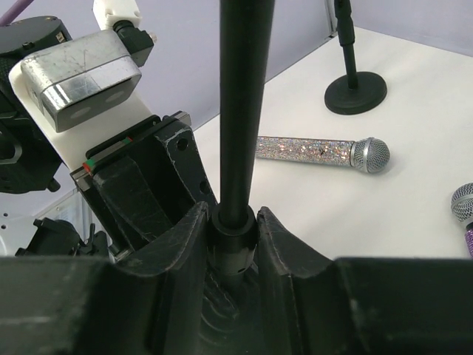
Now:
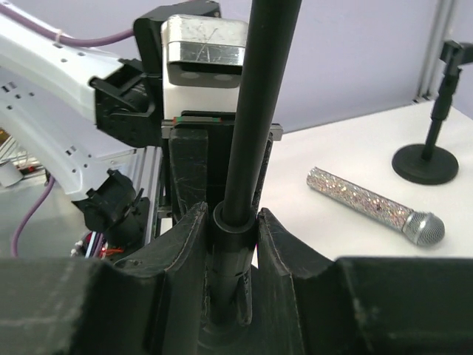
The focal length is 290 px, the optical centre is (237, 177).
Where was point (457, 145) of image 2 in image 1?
[379, 63]
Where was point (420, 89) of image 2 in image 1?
[331, 24]
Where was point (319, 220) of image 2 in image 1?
[272, 186]
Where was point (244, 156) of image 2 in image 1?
moved
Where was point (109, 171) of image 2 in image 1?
[35, 222]
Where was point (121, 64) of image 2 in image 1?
out of view
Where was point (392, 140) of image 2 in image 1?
[319, 82]
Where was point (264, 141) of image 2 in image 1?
moved
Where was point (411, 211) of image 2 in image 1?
[352, 143]
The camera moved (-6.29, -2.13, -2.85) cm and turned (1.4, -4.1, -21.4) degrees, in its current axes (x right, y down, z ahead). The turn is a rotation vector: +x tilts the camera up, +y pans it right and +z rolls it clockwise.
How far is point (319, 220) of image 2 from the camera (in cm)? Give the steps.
Match in image 1: (272, 186)
Lens distortion: small
Corrected for the turn = (272, 186) rotated by (-1.4, 4.1, 21.4) degrees = (286, 209)
Disparity in x = 286 - 319 = -33 px
Pixels from centre = 286 - 237 = 49 px
Depth = (focal length * move right - pixels from centre * move ahead) / disparity = (290 * (-6.29) - 49 * (-2.85)) / (-33) = (-1824.1 - (-139.65)) / (-33) = -1684.45 / (-33) = 51.0 cm
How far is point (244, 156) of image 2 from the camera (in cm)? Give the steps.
Match in image 1: it moved, so can't triangulate
Depth by eye: about 10.3 cm
